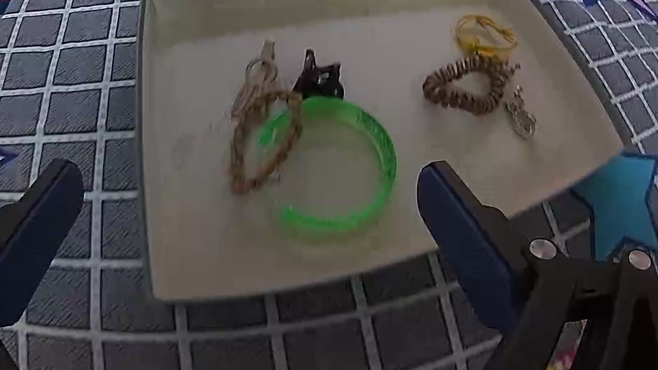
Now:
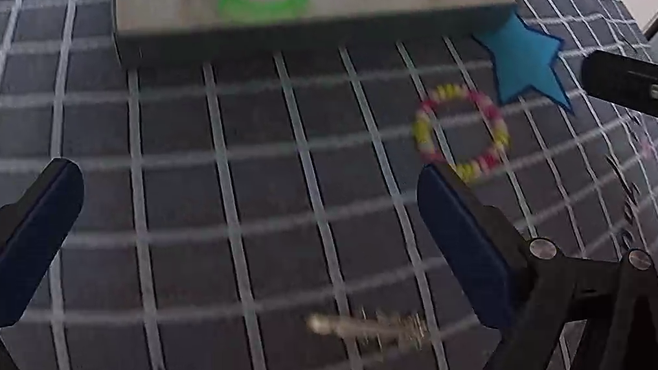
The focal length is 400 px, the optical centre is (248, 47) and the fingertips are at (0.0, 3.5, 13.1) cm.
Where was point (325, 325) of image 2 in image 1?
out of view
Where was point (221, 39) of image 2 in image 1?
[286, 289]
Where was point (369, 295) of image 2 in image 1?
out of view
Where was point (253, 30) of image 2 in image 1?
[328, 280]
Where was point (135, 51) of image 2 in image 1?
[178, 305]
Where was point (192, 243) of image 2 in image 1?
out of view
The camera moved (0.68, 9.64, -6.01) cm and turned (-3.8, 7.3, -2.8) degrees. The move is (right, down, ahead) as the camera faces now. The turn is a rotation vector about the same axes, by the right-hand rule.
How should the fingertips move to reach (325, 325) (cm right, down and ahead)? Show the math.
Match in image 1: out of view, so can't triangulate
Depth by eye ≈ 14.5 cm
Right of the camera ≈ 3.4 cm
Down from the camera ≈ 12.4 cm
From the fingertips = (right, down, depth) − fingertips = (3.4, 12.4, 14.5) − (0.0, 3.5, 13.1) = (3.4, 8.9, 1.4) cm
Would the fingertips close on that exact spot? no
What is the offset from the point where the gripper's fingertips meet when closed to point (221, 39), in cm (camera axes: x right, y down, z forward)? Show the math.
Match in image 1: (286, 289)
Lens distortion: too large to triangulate
Depth by eye ≈ 21.2 cm
Right of the camera = (x − centre x) × depth ÷ focal length = (221 − 248) × 21.2 ÷ 400 = -1.4 cm
Down from the camera = (y − centre y) × depth ÷ focal length = (39 − 47) × 21.2 ÷ 400 = -0.4 cm
From the fingertips = (right, down, depth) − fingertips = (-1.4, -0.4, 21.2) − (0.0, 3.5, 13.1) = (-1.4, -3.9, 8.1) cm
Would the fingertips close on that exact spot? no
